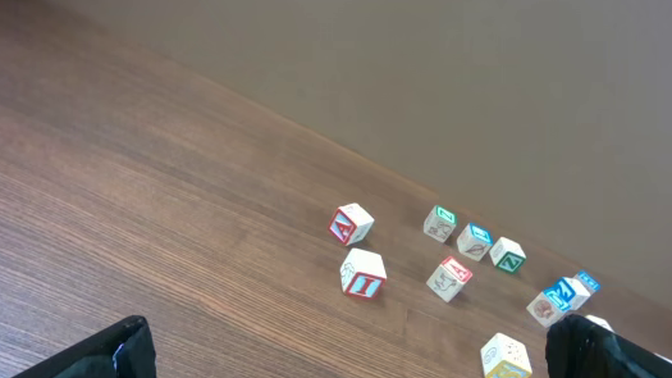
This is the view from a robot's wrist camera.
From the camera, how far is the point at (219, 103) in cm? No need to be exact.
Roughly 57 centimetres.
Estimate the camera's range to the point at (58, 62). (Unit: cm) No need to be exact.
Roughly 48 centimetres.
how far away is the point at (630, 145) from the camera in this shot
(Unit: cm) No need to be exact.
Roughly 55 centimetres.
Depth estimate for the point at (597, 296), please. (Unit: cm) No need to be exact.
Roughly 58 centimetres.
